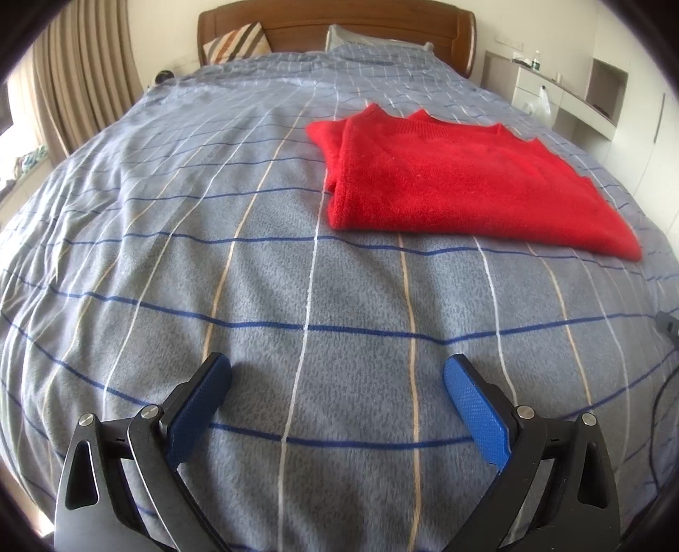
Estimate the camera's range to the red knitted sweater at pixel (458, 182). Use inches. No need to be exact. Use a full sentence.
The range from the camera to the red knitted sweater at pixel (458, 182) is 6 in.
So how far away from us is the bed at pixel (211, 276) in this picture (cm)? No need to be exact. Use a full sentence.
From where the picture was taken, the bed at pixel (211, 276) is about 12 cm away.
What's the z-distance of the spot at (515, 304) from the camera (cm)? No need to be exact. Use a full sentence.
Looking through the camera, the spot at (515, 304) is about 11 cm away.
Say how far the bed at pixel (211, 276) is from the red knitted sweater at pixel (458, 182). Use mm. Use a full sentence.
The Euclidean distance from the bed at pixel (211, 276) to the red knitted sweater at pixel (458, 182) measures 163 mm.
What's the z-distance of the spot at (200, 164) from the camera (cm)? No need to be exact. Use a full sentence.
The distance from the camera to the spot at (200, 164) is 21 cm.
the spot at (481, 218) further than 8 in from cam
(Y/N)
N
